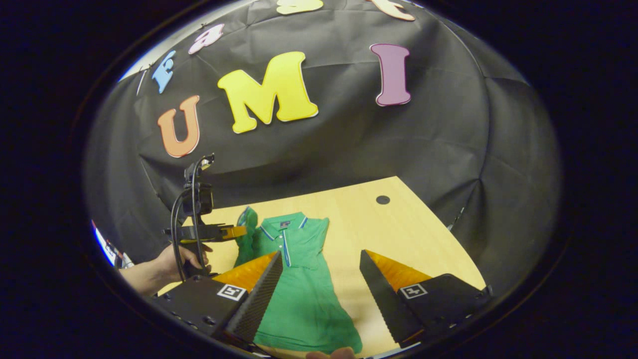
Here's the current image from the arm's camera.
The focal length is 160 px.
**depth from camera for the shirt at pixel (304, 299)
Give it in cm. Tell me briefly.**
The depth of the shirt at pixel (304, 299) is 29 cm.

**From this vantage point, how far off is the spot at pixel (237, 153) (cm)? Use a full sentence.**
The camera is separated from the spot at pixel (237, 153) by 58 cm.

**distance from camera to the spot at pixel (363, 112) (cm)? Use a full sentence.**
The spot at pixel (363, 112) is at a depth of 51 cm.

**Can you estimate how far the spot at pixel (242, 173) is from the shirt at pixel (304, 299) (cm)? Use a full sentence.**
The shirt at pixel (304, 299) and the spot at pixel (242, 173) sit about 59 cm from each other.

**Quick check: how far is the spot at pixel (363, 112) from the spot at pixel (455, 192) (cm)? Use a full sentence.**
The straight-line distance between the spot at pixel (363, 112) and the spot at pixel (455, 192) is 57 cm.

